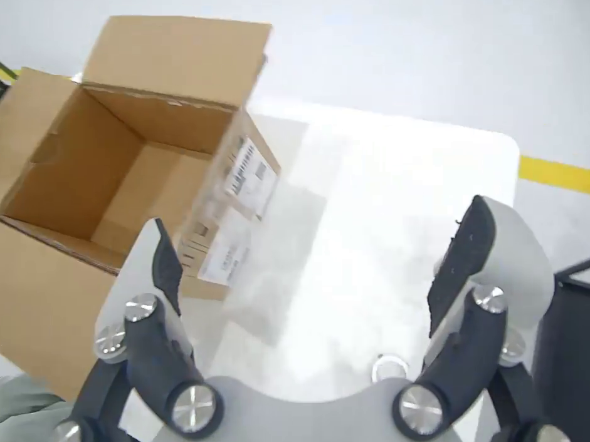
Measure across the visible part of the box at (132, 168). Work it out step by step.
Actual size ≈ 47.4 cm
Endpoints: (3, 354), (234, 22)
Size in the image = √((234 − 3)² + (354 − 22)²) = 404 px
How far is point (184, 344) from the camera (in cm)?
7.5
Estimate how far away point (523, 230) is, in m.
0.085
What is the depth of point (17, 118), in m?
0.438
